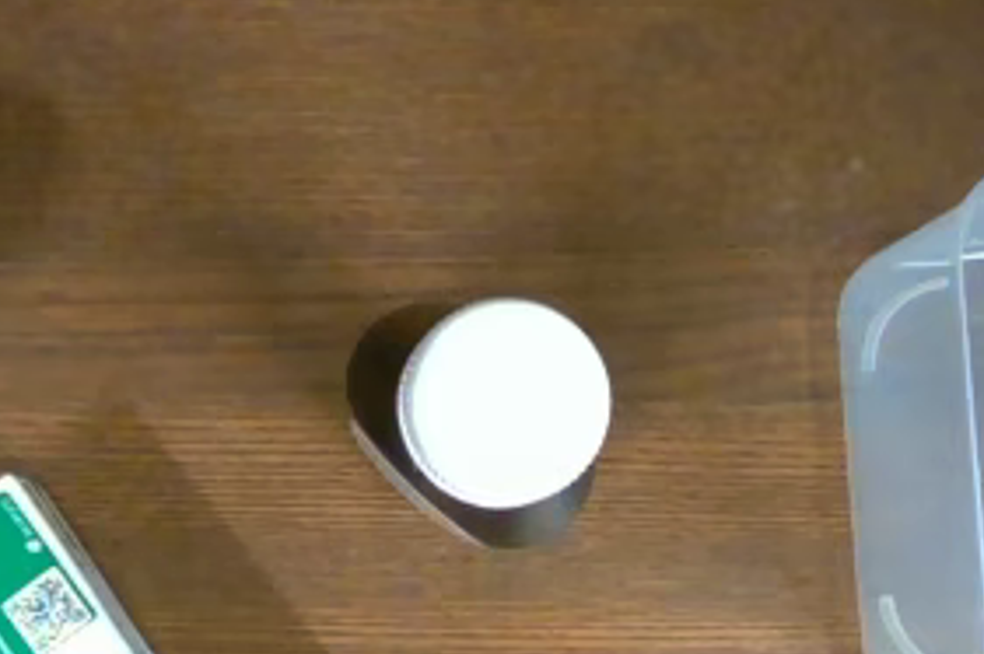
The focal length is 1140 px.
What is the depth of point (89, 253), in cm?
27.1
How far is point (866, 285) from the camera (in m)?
0.281
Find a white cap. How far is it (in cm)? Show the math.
Position in the image: (506, 389)
Endpoints: (429, 478), (578, 329)
Size in the image = sqrt((578 - 429)^2 + (478 - 329)^2) = 211 px
True size ≈ 3.0 cm
Depth = focal length * true size / size in the image = 1140 * 3.0 / 211 = 16.2 cm
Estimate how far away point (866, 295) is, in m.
0.281
